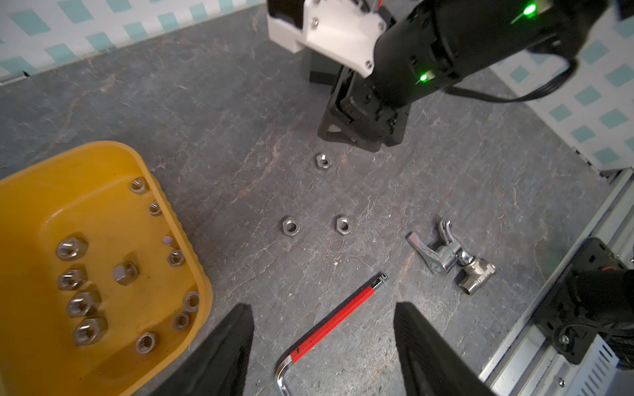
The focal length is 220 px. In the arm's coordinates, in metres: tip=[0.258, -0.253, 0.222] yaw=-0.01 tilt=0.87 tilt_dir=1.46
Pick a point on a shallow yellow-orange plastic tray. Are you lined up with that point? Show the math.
Shallow yellow-orange plastic tray: at (71, 195)
Spot straight below the gripper: (299, 299)
Error right in the picture ≈ -0.295 m
Error up in the picture ≈ 0.114 m
Picture right, in the arm's axes = (cos(yaw), sin(yaw)) = (cos(-0.01), sin(-0.01)) = (1.000, -0.010)
Picture up, in the arm's axes = (-sin(yaw), cos(yaw)) = (0.010, 1.000)
Move = error right × picture right + error up × picture up = -0.295 × (1.000, -0.010) + 0.114 × (0.010, 1.000) = (-0.294, 0.117) m
Goal = tip + move = (0.258, -0.253) + (-0.294, 0.117) = (-0.036, -0.136) m
Distance to move = √((-0.294)² + 0.117²) = 0.316 m
Lined up (within 0.02 m)? 0.316 ≥ 0.02, so no
